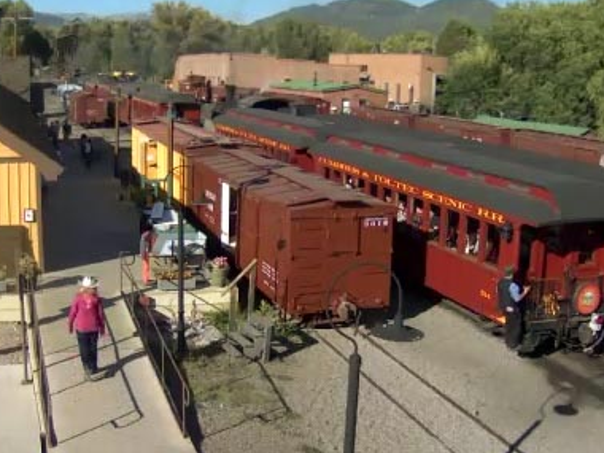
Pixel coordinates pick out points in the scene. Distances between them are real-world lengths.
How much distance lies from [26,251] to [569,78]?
43.3 m

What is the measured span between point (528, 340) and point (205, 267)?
7.83 meters

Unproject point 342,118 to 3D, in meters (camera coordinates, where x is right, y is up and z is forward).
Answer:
(1.68, 4.48, 34.80)

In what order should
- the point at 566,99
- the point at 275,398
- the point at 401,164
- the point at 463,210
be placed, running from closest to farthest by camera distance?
the point at 275,398
the point at 463,210
the point at 401,164
the point at 566,99

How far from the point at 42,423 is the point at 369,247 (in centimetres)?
744

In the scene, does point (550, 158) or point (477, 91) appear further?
point (477, 91)

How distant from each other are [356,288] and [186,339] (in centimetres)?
354

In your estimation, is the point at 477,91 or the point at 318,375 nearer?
the point at 318,375

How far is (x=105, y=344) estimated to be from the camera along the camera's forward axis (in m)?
15.7

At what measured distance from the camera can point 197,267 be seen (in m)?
20.0

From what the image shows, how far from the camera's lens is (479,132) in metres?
34.1

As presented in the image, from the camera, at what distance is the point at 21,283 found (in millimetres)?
18608

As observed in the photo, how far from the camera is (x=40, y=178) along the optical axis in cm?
1974

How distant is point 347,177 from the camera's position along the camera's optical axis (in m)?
23.2

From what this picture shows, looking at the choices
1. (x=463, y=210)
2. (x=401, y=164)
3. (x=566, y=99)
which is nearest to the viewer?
(x=463, y=210)

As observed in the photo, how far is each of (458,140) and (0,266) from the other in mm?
13885

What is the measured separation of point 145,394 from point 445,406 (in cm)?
487

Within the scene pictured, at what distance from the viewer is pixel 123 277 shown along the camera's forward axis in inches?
796

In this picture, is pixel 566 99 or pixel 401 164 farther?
pixel 566 99

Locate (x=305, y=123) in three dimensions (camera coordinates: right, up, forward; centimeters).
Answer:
(14, 370, 3008)

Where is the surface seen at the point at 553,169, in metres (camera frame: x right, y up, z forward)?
(5.97, 1.36, 19.96)

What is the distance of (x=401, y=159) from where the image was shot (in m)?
21.6

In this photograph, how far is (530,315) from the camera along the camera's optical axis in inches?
627
